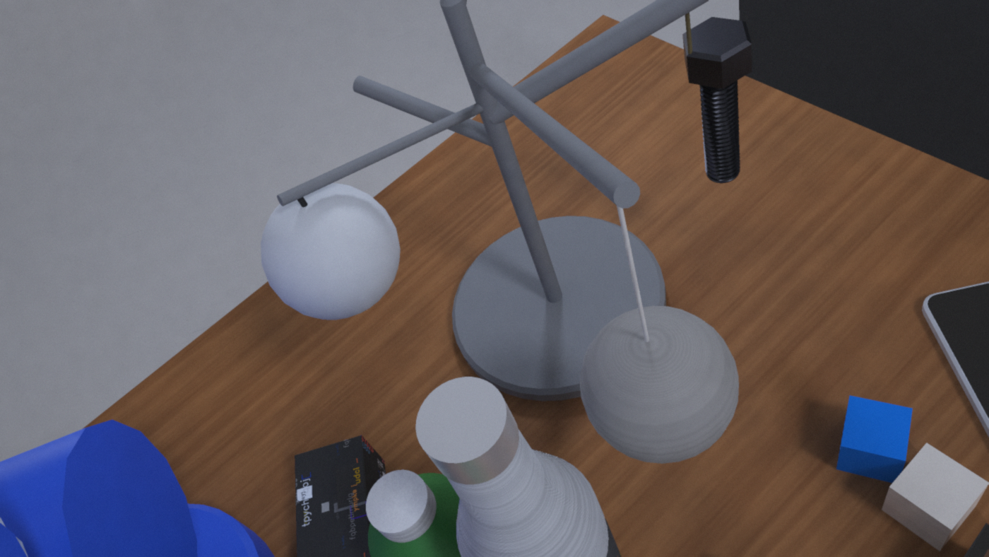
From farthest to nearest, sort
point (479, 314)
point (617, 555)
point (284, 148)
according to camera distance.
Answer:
point (284, 148)
point (479, 314)
point (617, 555)

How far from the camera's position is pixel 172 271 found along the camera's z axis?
1614 millimetres

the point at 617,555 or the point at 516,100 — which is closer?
the point at 516,100

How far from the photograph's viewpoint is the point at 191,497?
0.536 meters

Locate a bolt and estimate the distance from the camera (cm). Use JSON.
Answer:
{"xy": [718, 90], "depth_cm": 40.9}

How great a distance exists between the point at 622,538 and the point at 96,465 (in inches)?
10.80

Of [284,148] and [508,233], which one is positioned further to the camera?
[284,148]

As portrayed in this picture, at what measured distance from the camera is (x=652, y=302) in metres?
0.517

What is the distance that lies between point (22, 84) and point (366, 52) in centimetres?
109.4

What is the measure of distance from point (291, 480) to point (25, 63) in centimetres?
231.0

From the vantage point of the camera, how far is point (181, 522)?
0.417 meters

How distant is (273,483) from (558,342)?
8.30 inches

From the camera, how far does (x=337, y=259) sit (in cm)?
35.6

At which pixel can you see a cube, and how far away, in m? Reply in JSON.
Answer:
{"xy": [934, 496], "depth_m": 0.387}

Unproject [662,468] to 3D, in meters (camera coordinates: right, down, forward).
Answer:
(0.099, 0.111, 0.463)

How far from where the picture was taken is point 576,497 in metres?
0.304

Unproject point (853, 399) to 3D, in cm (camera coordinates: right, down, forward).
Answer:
(19.3, 6.5, 42.7)

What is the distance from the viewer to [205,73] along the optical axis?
2.028 m

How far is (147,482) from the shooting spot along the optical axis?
400 millimetres
